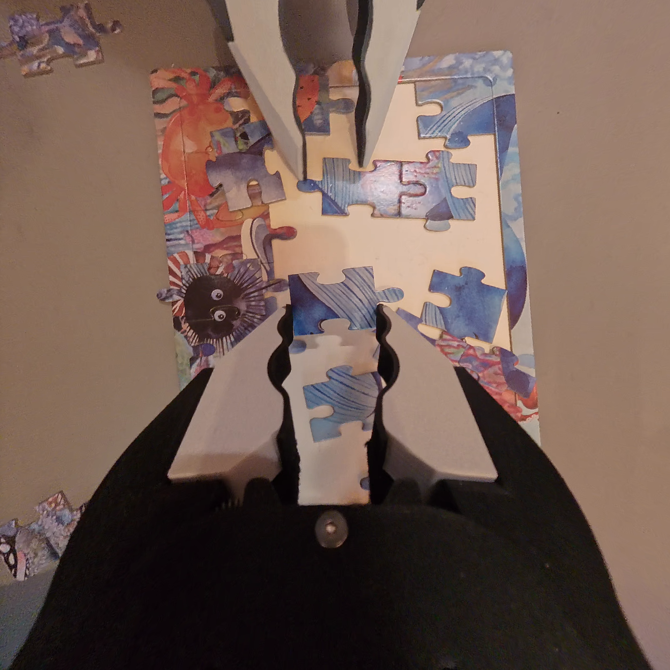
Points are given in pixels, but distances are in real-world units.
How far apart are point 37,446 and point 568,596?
0.807ft

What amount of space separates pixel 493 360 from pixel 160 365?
0.665 feet

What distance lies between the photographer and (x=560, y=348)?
0.574 feet

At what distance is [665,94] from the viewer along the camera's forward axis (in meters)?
0.176

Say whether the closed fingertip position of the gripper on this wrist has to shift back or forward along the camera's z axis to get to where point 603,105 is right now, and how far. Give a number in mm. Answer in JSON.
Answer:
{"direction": "forward", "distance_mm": 22}

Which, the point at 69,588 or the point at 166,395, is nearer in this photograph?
the point at 69,588

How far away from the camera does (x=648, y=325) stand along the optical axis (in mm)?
176

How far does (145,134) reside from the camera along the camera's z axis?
167mm

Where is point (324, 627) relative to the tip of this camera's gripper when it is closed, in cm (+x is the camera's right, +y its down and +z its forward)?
(-0.2, 5.6, -11.3)

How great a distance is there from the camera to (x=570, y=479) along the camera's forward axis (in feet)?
0.576

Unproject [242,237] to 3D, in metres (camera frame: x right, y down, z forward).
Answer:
(-0.056, -0.059, 0.169)

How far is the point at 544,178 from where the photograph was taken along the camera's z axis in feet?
0.571

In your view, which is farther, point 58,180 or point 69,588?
point 58,180

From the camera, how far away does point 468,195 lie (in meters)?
0.174

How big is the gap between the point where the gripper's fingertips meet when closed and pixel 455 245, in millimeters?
87

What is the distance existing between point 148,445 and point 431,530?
0.064 metres

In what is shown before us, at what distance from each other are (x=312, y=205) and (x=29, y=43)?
0.618 ft

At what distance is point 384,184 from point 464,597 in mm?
184

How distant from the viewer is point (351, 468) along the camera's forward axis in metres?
0.171

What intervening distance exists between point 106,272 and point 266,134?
12.6cm

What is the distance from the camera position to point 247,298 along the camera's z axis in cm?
16.9

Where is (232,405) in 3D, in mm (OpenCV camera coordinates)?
(-28, 20, 78)

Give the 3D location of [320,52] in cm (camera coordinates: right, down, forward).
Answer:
(-0.9, -17.0, 16.9)

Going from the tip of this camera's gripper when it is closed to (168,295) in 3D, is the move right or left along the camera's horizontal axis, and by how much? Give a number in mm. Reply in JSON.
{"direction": "left", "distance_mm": 99}

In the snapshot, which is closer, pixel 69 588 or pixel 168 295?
pixel 69 588
